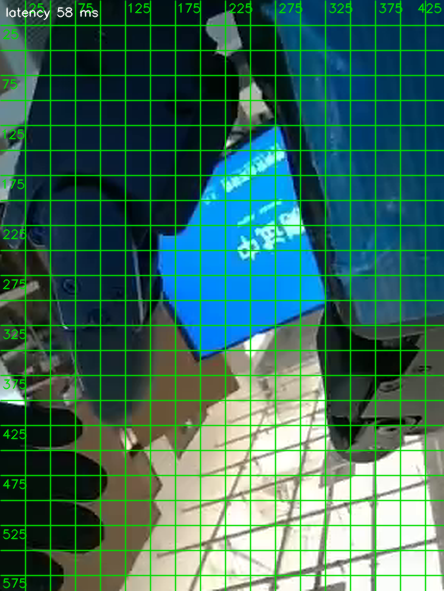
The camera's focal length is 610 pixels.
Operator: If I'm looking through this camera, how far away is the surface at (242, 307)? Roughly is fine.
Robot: 4 feet.
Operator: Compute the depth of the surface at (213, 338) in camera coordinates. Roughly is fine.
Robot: 4 feet.
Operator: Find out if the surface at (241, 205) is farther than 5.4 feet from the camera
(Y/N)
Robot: N.
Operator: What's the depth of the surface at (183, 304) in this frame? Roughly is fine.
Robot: 4 feet.
